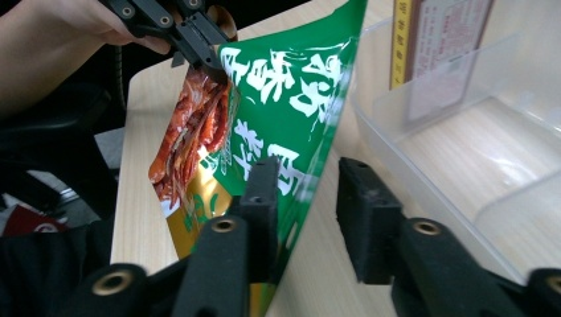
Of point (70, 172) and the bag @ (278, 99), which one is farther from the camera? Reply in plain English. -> The more distant is point (70, 172).
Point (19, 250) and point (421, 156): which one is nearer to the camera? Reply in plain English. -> Closer: point (421, 156)
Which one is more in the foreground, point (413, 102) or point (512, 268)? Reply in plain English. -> Point (512, 268) is the nearer one.
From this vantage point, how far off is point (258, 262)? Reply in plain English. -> Point (258, 262) sits about 7.6 centimetres away.
